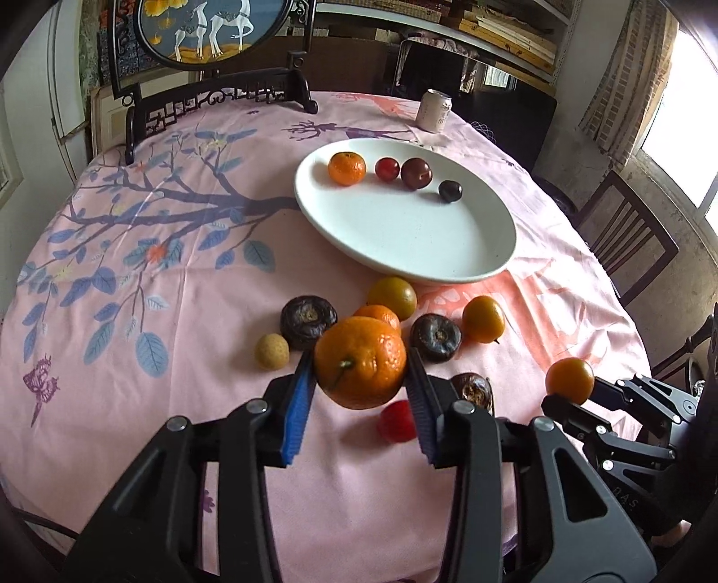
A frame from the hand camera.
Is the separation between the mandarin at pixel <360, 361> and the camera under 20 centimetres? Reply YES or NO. YES
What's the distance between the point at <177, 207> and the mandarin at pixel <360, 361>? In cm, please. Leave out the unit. 29
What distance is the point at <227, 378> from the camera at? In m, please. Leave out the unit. 0.17
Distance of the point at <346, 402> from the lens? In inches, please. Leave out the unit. 4
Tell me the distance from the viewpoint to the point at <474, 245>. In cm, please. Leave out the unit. 29
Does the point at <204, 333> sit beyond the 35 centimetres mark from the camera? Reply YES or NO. NO
